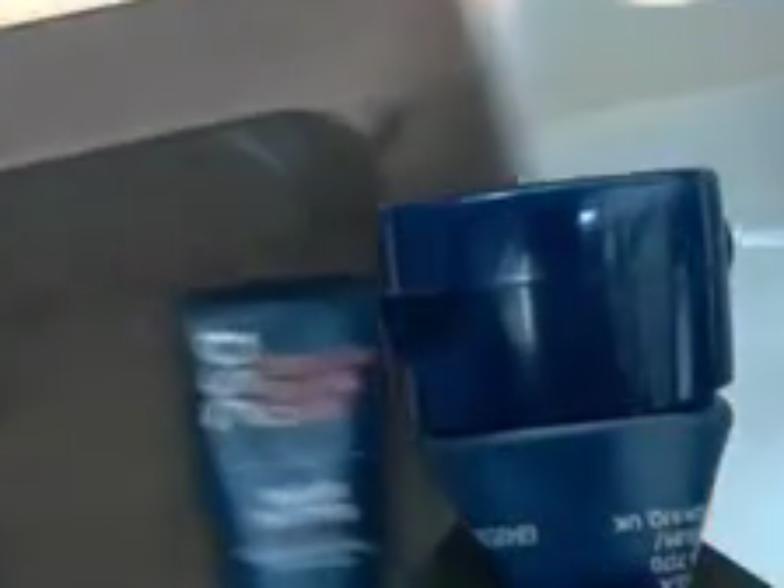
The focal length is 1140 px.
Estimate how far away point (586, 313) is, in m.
0.08
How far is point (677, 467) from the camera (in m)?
0.08
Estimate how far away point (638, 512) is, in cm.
7.9
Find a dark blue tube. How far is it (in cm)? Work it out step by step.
Location: (288, 334)
Edges: (213, 509), (380, 492)
Apparent span = √((380 - 213)² + (509 - 492)²) = 168 px
Physical span ≈ 3.9 cm
Distance from the camera = focal length · physical span / apparent span = 1140 · 3.9 / 168 = 26.5 cm
